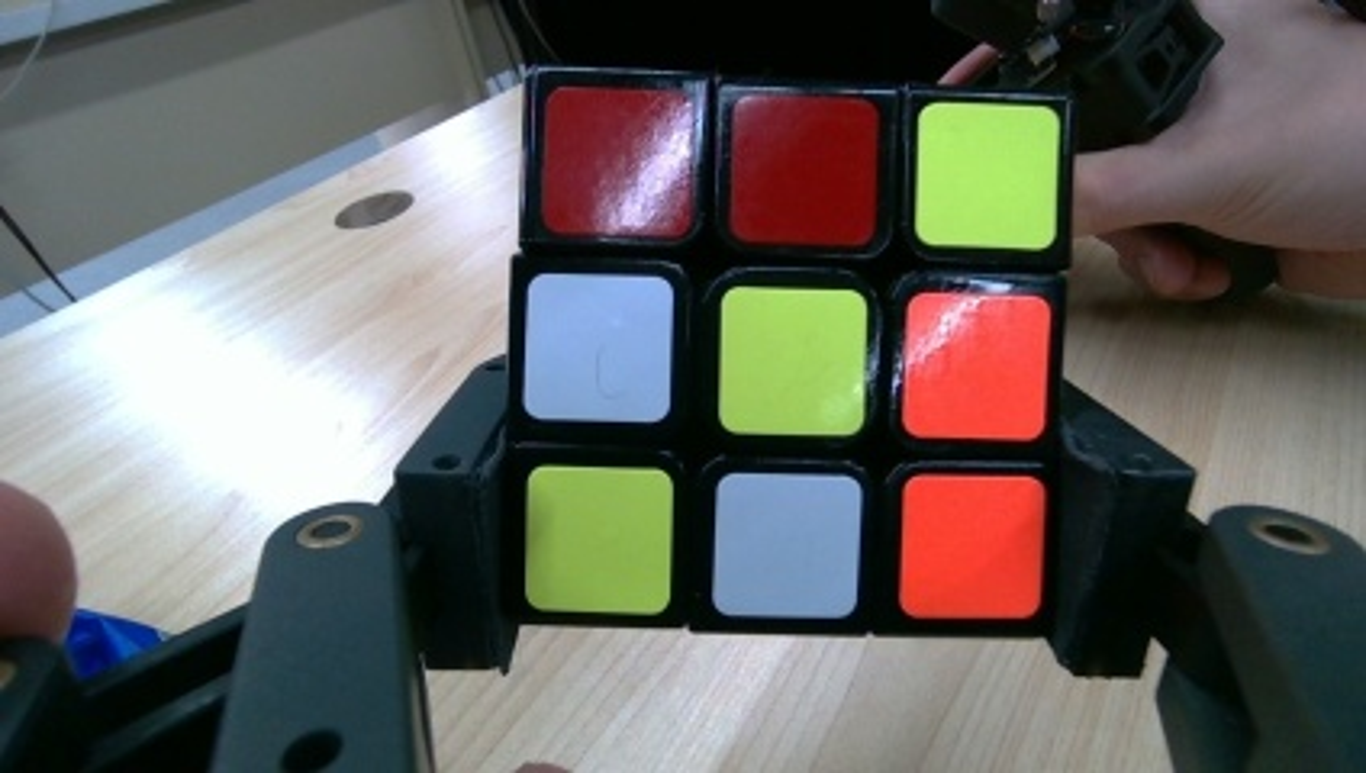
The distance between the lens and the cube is 7.9 cm.
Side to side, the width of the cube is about 6.2 cm.
